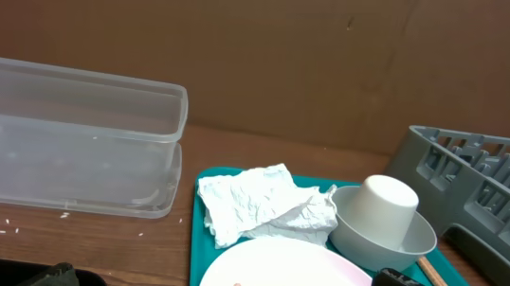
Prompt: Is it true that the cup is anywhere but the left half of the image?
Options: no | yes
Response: yes

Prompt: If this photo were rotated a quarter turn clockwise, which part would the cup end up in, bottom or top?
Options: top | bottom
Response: bottom

